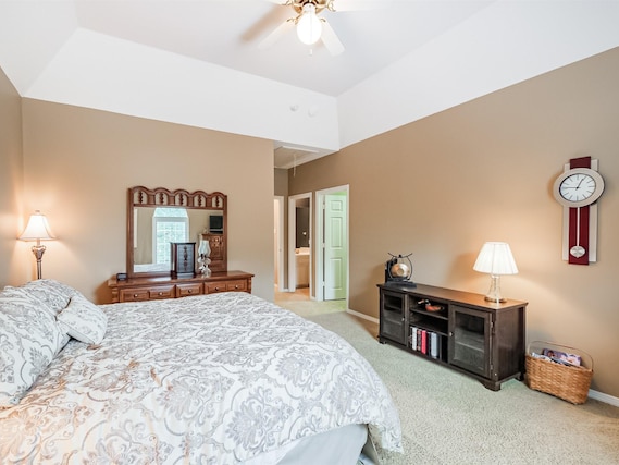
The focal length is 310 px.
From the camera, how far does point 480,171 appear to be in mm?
3278

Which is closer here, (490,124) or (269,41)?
(269,41)

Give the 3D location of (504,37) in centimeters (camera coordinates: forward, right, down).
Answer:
(280, 168, -168)

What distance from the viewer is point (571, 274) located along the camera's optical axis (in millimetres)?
2666

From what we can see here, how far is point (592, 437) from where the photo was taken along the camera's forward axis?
205 cm

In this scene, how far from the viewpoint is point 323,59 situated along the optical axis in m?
3.49

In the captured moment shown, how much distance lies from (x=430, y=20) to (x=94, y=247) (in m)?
4.02

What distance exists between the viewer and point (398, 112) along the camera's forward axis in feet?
13.0

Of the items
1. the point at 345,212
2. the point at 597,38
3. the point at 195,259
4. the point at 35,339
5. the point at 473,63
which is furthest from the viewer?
the point at 345,212

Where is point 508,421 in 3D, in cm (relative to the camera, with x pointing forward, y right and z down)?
(219, 134, 128)

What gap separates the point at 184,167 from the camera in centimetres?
380

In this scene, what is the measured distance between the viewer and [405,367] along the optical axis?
303cm

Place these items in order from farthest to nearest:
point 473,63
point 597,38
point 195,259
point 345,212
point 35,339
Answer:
point 345,212 > point 195,259 > point 473,63 > point 597,38 > point 35,339

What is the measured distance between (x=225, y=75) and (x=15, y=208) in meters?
2.55

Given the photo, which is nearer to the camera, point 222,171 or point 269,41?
point 269,41

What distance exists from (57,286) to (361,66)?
360 centimetres

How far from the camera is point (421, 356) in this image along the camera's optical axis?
3247 millimetres

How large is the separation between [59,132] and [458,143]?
420 cm

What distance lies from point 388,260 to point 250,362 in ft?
10.1

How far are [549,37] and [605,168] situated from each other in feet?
3.71

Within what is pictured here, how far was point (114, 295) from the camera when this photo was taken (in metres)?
3.07

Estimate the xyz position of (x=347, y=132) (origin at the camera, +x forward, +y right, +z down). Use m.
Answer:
(4.76, 0.56, -1.51)

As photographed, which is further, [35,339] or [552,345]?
[552,345]
